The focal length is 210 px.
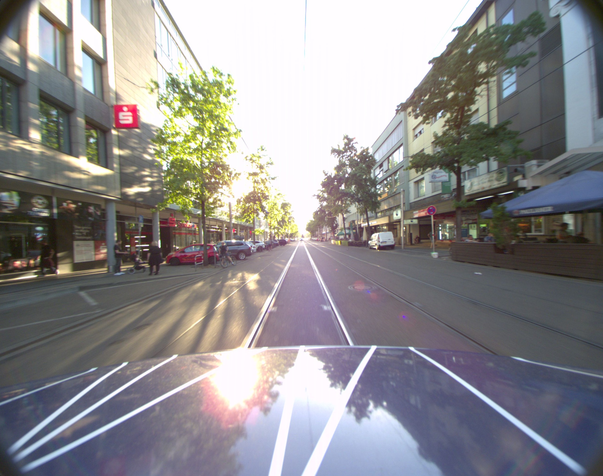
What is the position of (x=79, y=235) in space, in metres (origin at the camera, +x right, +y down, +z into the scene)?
(-13.00, -0.31, 12.34)

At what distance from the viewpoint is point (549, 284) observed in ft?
20.5

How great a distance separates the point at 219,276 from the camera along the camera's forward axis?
10684mm

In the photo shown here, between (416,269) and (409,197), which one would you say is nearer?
(416,269)

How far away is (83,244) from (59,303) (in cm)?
865

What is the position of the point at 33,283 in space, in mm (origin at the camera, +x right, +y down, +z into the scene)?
(-11640, 1883, 9160)

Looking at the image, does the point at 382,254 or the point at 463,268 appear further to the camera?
the point at 382,254

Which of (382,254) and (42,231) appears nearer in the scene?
(42,231)

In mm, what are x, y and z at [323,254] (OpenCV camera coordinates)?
(1997, 1319, 20025)

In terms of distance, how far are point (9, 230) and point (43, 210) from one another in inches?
227

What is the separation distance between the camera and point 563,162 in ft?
29.0

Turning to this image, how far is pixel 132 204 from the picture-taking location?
41.5 feet

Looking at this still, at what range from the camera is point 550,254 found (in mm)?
6692

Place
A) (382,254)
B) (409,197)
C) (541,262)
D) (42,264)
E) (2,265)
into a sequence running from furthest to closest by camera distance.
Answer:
(409,197), (382,254), (42,264), (2,265), (541,262)

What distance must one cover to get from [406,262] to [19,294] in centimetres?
1643

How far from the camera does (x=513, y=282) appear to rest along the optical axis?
663 cm

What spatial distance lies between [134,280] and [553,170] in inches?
776

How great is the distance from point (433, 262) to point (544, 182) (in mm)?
6147

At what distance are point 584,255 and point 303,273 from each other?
29.0ft

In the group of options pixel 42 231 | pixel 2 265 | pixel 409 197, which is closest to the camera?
pixel 2 265

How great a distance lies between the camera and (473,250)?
9631mm

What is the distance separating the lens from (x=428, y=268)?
9.79 meters

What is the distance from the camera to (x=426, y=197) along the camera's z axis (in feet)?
72.3
